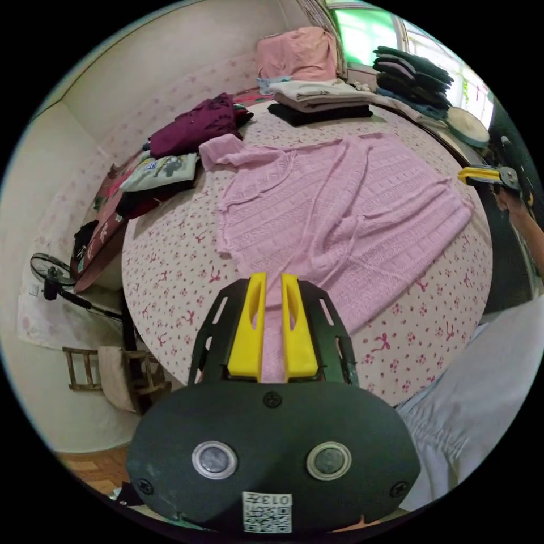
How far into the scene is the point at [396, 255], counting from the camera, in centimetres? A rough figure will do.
23
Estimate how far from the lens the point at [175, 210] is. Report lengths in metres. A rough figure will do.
0.42
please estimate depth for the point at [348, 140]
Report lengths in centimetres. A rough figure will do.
36
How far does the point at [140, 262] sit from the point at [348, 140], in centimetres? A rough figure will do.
75
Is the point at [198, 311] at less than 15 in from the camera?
Yes.
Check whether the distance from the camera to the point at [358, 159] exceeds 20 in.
No.
